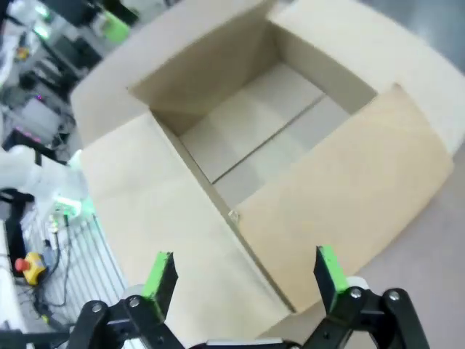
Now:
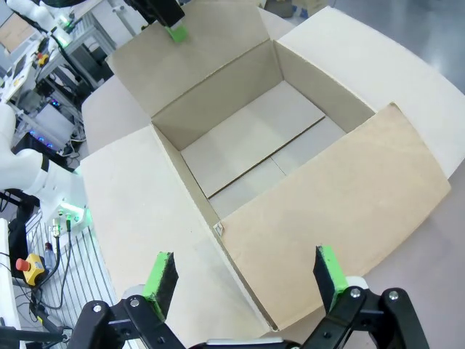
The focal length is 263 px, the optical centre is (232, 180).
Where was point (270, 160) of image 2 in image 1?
[272, 141]
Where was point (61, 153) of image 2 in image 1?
[49, 146]
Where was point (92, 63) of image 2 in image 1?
[74, 53]
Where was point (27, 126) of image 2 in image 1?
[13, 122]
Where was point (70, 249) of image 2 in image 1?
[70, 244]
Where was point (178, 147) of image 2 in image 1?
[177, 133]
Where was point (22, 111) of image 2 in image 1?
[7, 107]
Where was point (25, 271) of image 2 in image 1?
[26, 271]
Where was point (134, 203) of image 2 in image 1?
[140, 195]
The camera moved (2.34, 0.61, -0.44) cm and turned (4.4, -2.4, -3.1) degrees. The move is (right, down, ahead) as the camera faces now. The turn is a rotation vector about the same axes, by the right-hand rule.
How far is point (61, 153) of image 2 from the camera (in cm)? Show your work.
In image 1: (49, 146)
Lens distortion: too large to triangulate
Estimated depth ~ 190.1 cm
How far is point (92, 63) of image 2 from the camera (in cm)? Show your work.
In image 1: (74, 53)
Lens distortion: too large to triangulate
Estimated depth ~ 173.4 cm
